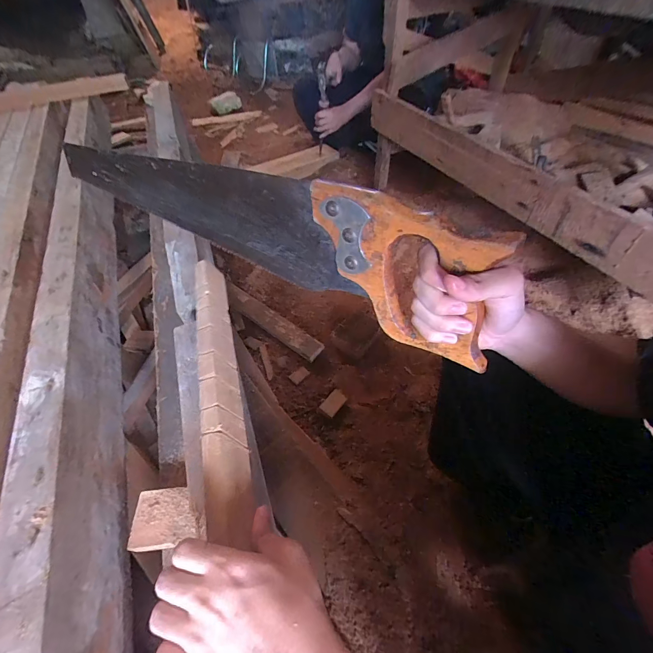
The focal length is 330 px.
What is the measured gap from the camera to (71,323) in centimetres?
48.3

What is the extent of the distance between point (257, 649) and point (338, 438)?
0.56 meters

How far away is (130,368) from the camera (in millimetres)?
862

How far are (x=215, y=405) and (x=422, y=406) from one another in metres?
0.57

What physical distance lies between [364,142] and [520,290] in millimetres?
1427

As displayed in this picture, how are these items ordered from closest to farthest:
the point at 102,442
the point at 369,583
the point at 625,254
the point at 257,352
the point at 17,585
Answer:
the point at 17,585, the point at 102,442, the point at 369,583, the point at 625,254, the point at 257,352

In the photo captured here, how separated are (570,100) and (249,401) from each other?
1782 millimetres

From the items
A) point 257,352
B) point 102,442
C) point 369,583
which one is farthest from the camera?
point 257,352

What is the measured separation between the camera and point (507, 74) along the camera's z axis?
144.6 centimetres

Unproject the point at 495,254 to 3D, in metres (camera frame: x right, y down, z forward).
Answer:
(0.121, -0.051, 0.238)

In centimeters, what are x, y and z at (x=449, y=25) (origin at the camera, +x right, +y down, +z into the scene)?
(45.6, -111.2, 122.8)

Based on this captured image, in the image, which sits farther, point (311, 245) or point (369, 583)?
point (369, 583)

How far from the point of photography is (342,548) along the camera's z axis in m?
0.60

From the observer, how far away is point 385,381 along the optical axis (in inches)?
32.45

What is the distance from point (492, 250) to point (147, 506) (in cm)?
44.2

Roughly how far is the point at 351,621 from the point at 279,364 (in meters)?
0.53

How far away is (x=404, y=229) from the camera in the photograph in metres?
0.26

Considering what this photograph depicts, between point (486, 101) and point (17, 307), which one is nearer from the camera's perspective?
point (17, 307)

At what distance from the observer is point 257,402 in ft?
2.53

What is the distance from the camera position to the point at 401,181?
131.5 centimetres

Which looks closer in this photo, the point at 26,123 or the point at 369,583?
the point at 369,583

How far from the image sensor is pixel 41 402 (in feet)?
1.29

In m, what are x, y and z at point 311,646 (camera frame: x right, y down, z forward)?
(-0.009, 0.188, 0.195)
